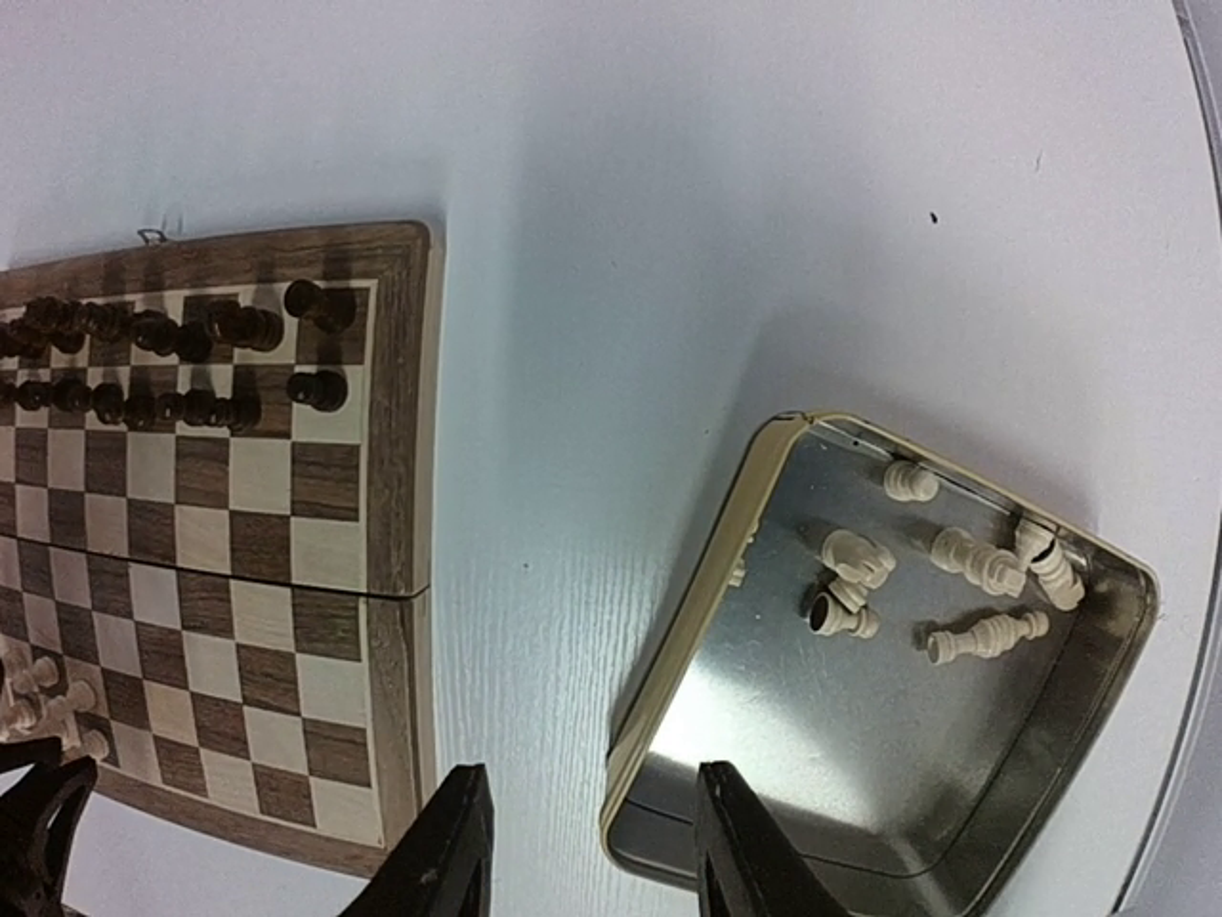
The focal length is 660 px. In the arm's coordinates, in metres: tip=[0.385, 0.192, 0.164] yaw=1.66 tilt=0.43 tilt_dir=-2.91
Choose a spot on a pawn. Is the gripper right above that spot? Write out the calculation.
Pawn: at (319, 390)
Going straight down, the gripper lands at: (619, 575)
Offset right in the picture ≈ -0.105 m
Offset up in the picture ≈ 0.074 m
Picture right, in the arm's axes = (cos(yaw), sin(yaw)) = (cos(1.66), sin(1.66)) = (-0.089, 0.996)
Picture up, in the arm's axes = (-sin(yaw), cos(yaw)) = (-0.996, -0.089)
Move = offset right × picture right + offset up × picture up = -0.105 × (-0.089, 0.996) + 0.074 × (-0.996, -0.089) = (-0.064, -0.111) m
New position = tip + move = (0.385, 0.192) + (-0.064, -0.111) = (0.321, 0.081) m
Distance to move = √((-0.064)² + (-0.111)²) = 0.128 m
Lined up (within 0.02 m)? 0.128 ≥ 0.02, so no
